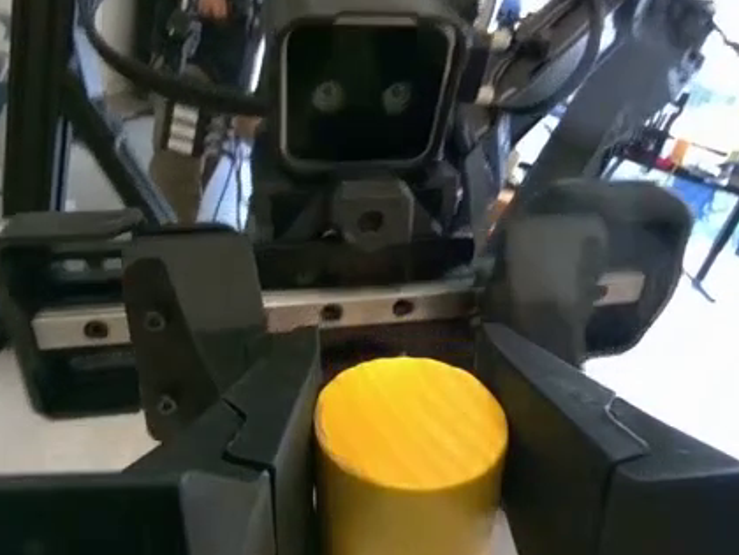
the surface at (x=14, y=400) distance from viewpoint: 41.1 centimetres
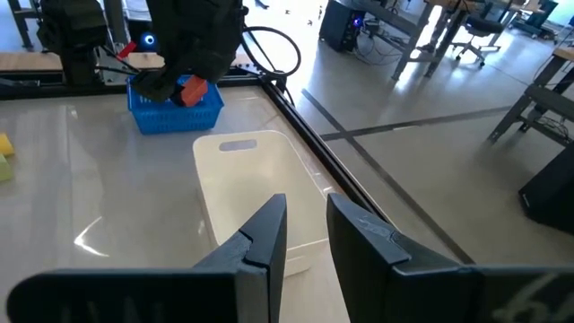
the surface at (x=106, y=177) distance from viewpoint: 41.2 centimetres
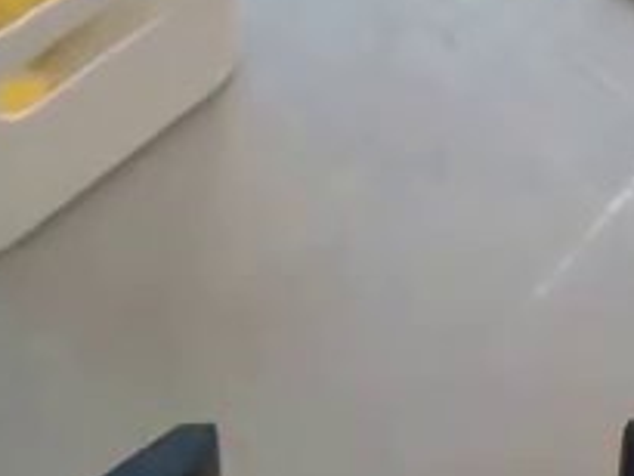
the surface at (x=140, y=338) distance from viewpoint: 28.5 centimetres
